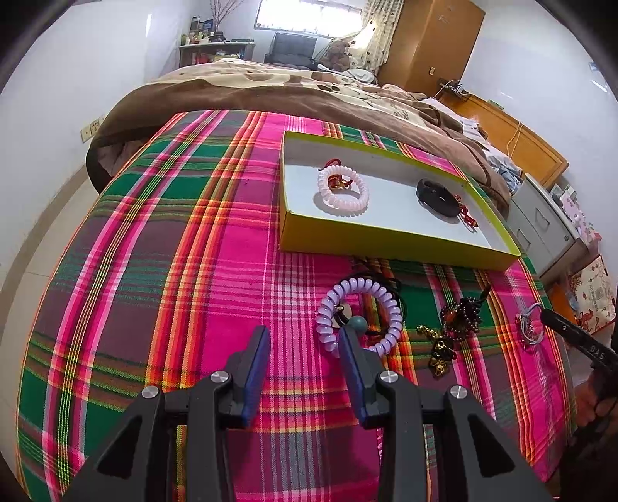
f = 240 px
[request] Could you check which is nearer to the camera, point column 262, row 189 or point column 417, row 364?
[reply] Point column 417, row 364
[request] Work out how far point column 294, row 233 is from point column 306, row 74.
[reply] 54.4in
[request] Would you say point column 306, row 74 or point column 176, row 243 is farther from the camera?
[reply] Point column 306, row 74
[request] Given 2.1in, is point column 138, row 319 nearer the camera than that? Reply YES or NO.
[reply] NO
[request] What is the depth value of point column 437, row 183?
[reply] 10.6in
